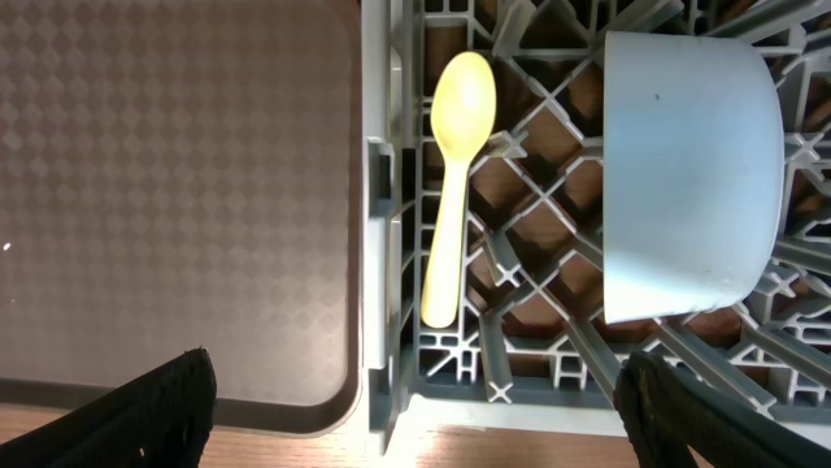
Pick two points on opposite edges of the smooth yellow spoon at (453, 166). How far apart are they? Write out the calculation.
Real size ~ 15.3 cm
Endpoints: (425, 323), (474, 53)
Size in the image = sqrt((474 - 425)**2 + (323 - 53)**2) = 274 px
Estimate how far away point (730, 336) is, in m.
0.250
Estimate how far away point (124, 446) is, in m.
0.070
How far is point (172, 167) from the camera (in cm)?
27.5
